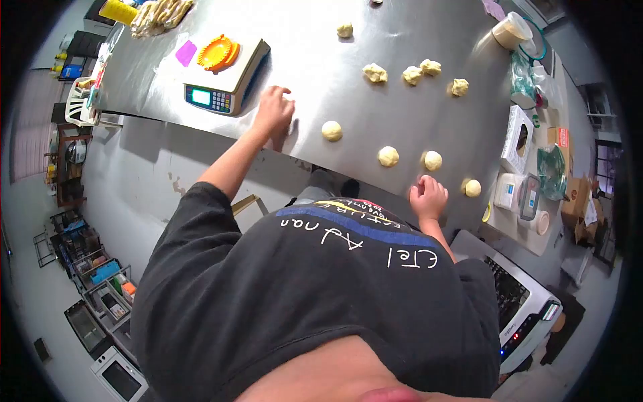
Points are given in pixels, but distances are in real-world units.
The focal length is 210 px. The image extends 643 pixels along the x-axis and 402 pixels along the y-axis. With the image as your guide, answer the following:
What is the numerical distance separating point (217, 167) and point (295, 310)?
0.31 meters

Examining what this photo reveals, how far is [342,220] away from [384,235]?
5.0 cm

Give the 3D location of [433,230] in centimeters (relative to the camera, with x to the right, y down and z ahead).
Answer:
(28.4, 6.1, 43.2)

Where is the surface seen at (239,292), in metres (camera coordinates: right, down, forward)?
(-0.057, 0.065, 0.137)

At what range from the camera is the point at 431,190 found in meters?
0.42

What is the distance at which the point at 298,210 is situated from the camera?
0.675 feet

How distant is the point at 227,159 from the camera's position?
1.190ft

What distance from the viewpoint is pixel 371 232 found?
213 millimetres

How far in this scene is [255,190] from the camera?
4.497ft

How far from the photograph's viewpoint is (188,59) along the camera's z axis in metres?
0.46

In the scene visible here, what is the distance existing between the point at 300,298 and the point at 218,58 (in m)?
0.56

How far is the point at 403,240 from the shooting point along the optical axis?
20.6 cm

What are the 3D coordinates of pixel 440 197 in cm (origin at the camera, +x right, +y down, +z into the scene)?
(29.5, -1.8, 42.0)

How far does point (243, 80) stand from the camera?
429mm

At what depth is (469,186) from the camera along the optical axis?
16.50 inches
